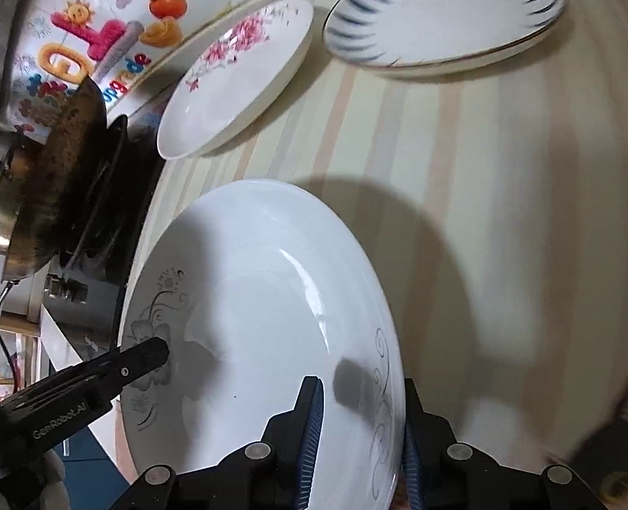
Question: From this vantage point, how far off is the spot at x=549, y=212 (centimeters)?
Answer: That's 12.6 centimeters.

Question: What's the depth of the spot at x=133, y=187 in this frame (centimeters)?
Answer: The depth is 39.6 centimeters.

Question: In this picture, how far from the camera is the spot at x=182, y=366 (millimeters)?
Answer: 198 millimeters or so.

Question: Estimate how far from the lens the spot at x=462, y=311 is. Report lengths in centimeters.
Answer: The spot at x=462, y=311 sits about 13.8 centimeters away.

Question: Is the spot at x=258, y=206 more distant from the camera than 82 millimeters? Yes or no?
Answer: Yes.

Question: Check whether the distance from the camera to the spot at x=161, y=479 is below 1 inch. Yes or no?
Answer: No.

